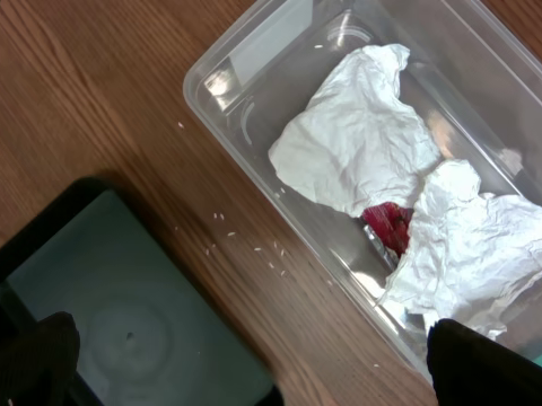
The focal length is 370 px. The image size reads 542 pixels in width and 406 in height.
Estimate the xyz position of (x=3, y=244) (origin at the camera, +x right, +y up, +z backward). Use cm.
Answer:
(-26.8, -4.1, -35.3)

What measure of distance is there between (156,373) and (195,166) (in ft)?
0.666

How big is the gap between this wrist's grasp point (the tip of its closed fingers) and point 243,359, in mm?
274

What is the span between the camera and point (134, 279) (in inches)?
13.65

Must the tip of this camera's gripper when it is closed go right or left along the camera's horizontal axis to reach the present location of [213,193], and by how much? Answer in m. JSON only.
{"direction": "left", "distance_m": 0.050}

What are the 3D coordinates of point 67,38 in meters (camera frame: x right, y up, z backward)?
(-0.204, 0.164, -0.356)

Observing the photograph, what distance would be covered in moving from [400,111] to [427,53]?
0.229 ft

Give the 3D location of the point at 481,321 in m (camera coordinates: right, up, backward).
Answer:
(0.177, -0.100, -0.314)

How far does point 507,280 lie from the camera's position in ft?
1.070

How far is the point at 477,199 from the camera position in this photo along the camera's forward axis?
0.326 m

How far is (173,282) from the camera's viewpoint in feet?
1.135

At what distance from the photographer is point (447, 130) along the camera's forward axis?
341 millimetres

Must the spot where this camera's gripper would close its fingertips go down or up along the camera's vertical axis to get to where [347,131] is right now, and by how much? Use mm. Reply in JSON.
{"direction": "up", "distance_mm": 94}

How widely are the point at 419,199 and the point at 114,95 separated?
297 mm

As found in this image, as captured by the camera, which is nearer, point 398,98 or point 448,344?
point 448,344

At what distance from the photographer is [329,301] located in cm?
34.6

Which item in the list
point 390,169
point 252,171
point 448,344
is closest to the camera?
point 448,344

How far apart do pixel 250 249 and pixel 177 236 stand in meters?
0.071

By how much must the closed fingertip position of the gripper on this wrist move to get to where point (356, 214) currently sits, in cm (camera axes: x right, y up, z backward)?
(7.7, 2.4, -21.9)

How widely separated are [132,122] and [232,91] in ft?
0.334

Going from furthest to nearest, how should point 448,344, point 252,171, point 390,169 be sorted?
point 252,171 → point 390,169 → point 448,344

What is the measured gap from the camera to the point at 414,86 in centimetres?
34.3

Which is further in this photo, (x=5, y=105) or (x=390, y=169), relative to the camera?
(x=5, y=105)

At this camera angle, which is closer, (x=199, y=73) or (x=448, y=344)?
(x=448, y=344)

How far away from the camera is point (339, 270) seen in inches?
13.58

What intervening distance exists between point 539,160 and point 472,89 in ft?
0.277

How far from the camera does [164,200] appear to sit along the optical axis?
351 mm
